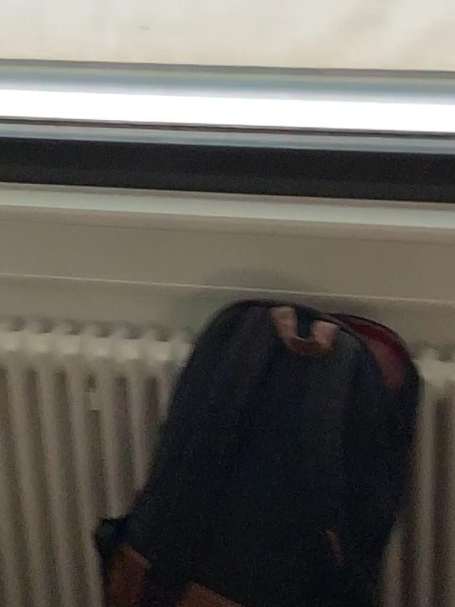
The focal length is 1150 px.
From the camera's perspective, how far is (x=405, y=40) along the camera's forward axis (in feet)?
5.64

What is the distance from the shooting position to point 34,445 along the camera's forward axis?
1758 mm

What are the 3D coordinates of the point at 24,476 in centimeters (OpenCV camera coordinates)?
(-31, 26, 178)

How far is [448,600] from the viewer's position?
1.75m

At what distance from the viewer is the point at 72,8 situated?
184cm

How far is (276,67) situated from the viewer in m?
1.78

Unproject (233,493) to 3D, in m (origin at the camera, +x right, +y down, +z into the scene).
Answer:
(0.01, 0.23, 1.42)

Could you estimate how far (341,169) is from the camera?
1599 mm

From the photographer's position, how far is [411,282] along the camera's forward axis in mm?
1548

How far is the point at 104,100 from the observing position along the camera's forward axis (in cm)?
176

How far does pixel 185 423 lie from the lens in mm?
1436

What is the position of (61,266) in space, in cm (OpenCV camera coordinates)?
(-24, -5, 171)
